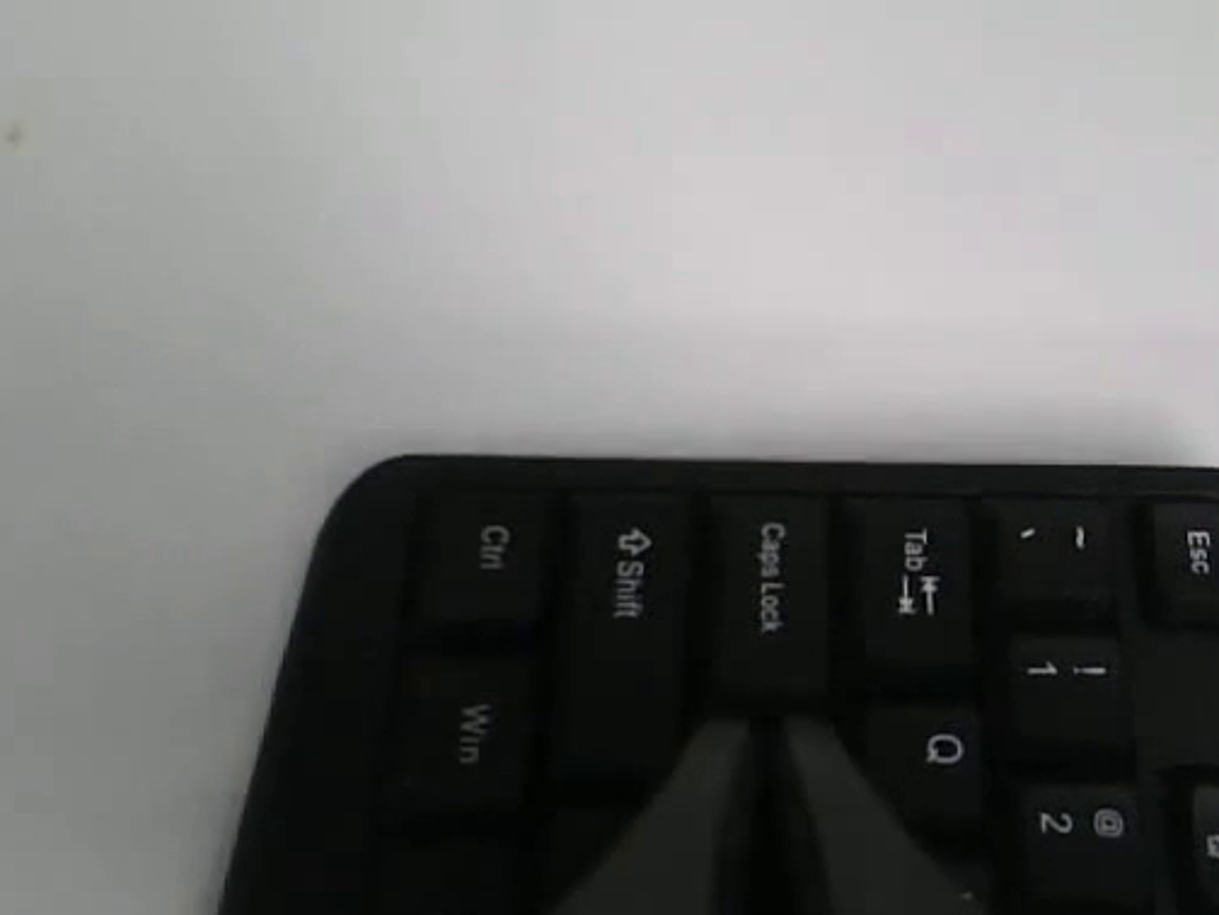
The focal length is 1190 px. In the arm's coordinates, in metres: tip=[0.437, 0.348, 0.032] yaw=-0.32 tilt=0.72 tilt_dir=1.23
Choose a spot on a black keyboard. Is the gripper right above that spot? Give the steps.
Black keyboard: pixel (535, 582)
Going straight down, the gripper lands at: (743, 896)
Offset right in the image ≈ -0.028 m
Offset up in the image ≈ 0.038 m
Image right, in the arm's axes = (cos(yaw), sin(yaw)) = (cos(-0.32), sin(-0.32)) = (0.949, -0.315)
Image up, in the arm's axes = (-sin(yaw), cos(yaw)) = (0.315, 0.949)
Move = offset right · image right + offset up · image up = -0.028 · (0.949, -0.315) + 0.038 · (0.315, 0.949) = (-0.015, 0.045) m
Goal = tip + move = (0.437, 0.348) + (-0.015, 0.045) = (0.422, 0.393) m
Distance to move = √((-0.015)² + 0.045²) = 0.047 m
Lined up (within 0.02 m)? 0.047 ≥ 0.02, so no
